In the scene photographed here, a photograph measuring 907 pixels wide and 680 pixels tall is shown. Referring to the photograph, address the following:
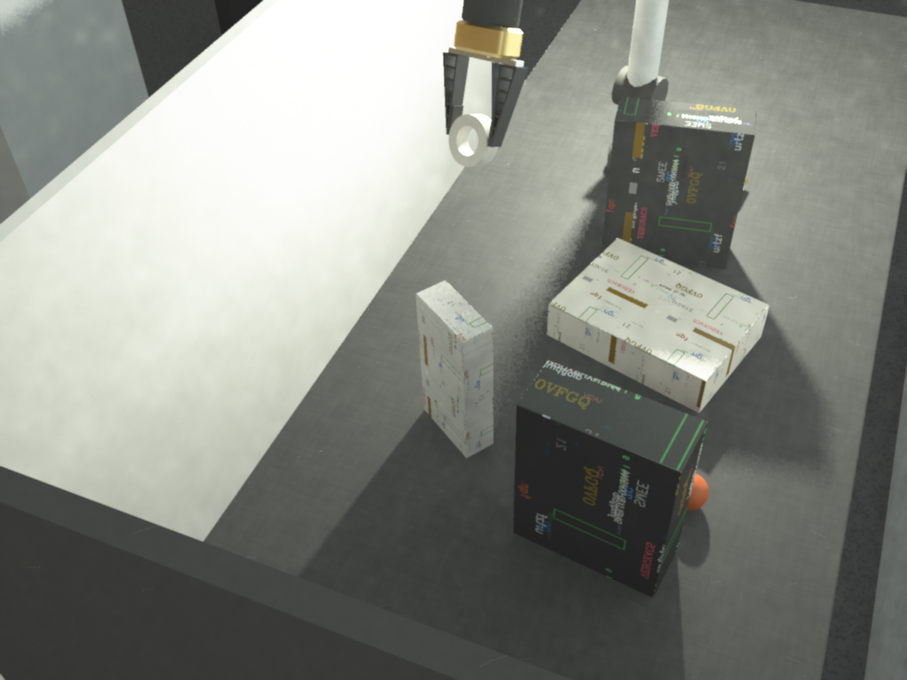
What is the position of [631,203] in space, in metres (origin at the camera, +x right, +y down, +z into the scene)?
(0.232, -0.178, 1.277)

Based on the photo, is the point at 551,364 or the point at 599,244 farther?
the point at 599,244

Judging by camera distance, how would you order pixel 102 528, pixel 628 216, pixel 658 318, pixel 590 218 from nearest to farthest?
pixel 102 528, pixel 658 318, pixel 628 216, pixel 590 218

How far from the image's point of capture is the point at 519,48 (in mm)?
1021

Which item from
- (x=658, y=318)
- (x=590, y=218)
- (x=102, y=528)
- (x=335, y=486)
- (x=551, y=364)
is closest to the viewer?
(x=102, y=528)

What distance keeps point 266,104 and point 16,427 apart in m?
0.568

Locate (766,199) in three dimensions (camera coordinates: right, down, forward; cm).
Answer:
(45.4, -20.3, 142.1)

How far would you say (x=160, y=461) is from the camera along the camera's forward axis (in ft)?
4.483

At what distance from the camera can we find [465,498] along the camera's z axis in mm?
1063

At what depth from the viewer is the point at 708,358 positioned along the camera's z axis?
44.29 inches

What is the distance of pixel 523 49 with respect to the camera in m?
3.052

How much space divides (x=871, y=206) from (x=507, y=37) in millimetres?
683

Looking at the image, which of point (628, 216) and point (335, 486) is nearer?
point (335, 486)

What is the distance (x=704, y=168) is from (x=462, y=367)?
1.450 feet

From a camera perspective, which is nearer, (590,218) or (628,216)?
(628,216)

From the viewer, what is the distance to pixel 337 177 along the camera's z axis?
1650 millimetres

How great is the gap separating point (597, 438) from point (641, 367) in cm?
32.0

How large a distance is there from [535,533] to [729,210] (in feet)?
1.678

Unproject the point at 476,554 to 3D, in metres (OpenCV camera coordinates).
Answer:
(0.023, 0.222, 1.013)

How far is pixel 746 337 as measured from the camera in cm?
116.2

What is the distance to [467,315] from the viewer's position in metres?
0.998

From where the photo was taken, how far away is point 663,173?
1.234 metres

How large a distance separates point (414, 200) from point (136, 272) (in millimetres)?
880
